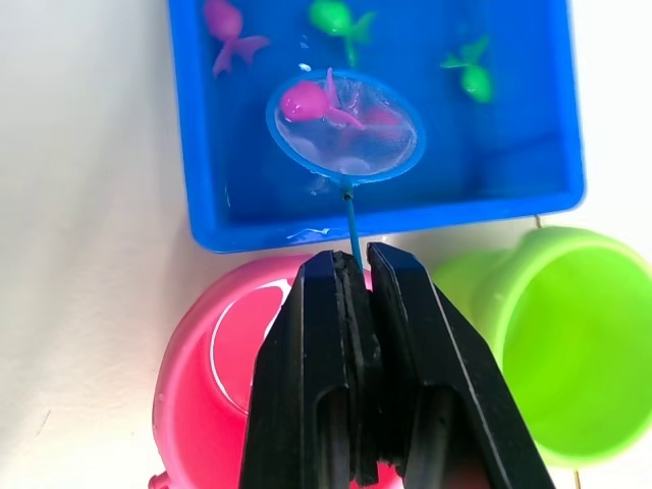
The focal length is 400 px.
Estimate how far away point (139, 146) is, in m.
0.215
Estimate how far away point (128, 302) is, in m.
0.210
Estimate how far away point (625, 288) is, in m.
0.199
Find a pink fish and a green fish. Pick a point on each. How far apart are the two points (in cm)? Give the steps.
Pink fish: pixel (305, 103), depth ≈ 18.4 cm
Green fish: pixel (342, 21), depth ≈ 22.4 cm
Difference in the image plane ≈ 6.4 cm
Depth difference = 22.4 - 18.4 = 4.0 cm
Total distance = sqrt(difference in the image plane^2 + depth difference^2) = sqrt(6.4^2 + 4.0^2) = 7.5 cm
